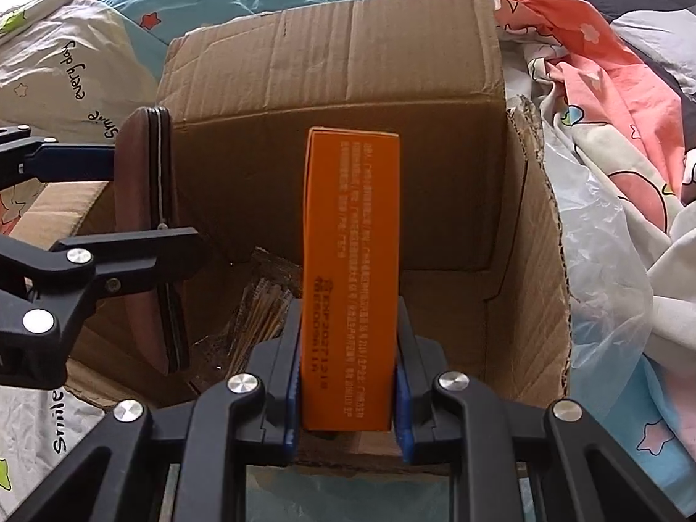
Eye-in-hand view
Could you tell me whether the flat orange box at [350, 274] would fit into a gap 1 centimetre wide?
no
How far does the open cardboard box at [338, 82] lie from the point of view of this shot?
20.1 centimetres
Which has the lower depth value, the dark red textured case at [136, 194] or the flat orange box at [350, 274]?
the flat orange box
